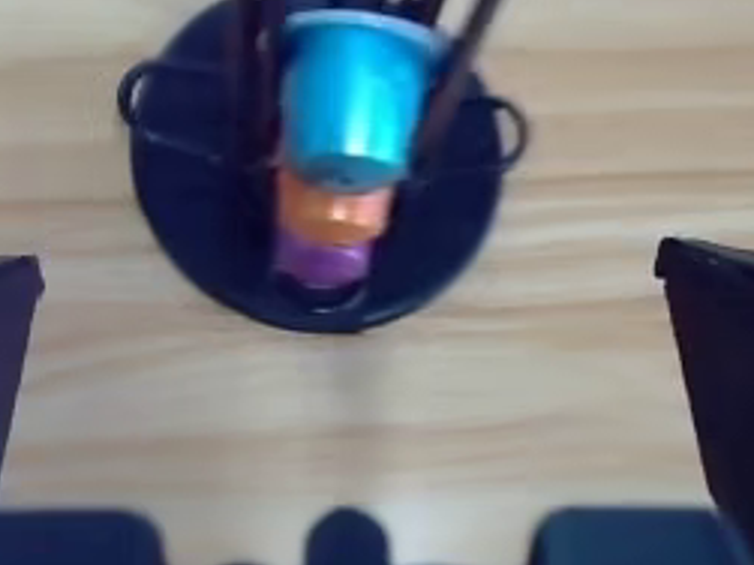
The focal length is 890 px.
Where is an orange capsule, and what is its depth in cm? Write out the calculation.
Location: (322, 217)
Edges: (277, 201), (386, 222)
Size in pixels = √((386 − 277)² + (222 − 201)²) = 111 px
True size ≈ 2.5 cm
Depth = focal length × true size / size in pixels = 890 × 2.5 / 111 = 20.0 cm
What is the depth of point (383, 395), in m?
0.255
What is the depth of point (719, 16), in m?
0.299
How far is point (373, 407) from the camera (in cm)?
25.4
